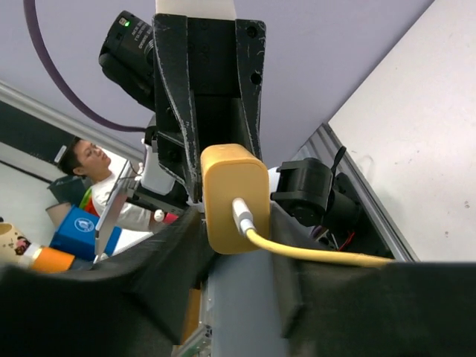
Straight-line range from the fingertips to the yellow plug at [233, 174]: 36 mm.
